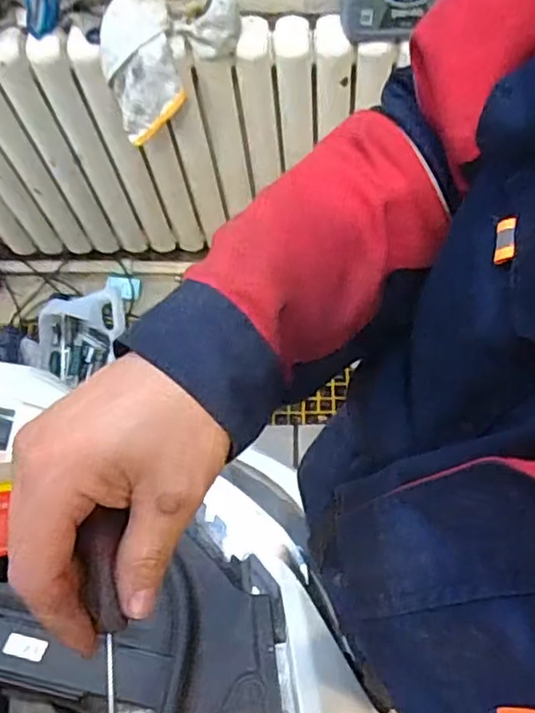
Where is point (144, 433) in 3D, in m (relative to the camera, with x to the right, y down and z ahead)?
(-0.052, 0.036, 0.279)

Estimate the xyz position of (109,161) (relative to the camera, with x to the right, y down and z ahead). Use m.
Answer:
(-0.317, -0.384, 1.420)

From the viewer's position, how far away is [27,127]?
1.349 metres

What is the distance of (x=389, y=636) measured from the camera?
1.154 feet

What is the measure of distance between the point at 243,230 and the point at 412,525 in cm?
18.2

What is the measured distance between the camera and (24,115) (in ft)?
4.340

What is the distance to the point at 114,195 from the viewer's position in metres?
1.515

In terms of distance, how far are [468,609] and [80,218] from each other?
1.451 metres

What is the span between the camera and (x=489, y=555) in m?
0.291

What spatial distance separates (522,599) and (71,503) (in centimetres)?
20.4

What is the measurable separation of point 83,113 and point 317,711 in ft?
3.703

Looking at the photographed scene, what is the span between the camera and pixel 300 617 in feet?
2.216

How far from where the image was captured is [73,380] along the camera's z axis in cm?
167.7

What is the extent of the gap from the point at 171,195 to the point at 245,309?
1.254 meters

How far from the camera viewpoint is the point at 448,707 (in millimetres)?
326

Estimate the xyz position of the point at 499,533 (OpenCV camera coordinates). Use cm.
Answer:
(10.8, 8.3, 28.1)

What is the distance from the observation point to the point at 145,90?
3.848 ft

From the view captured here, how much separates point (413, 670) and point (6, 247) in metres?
1.648
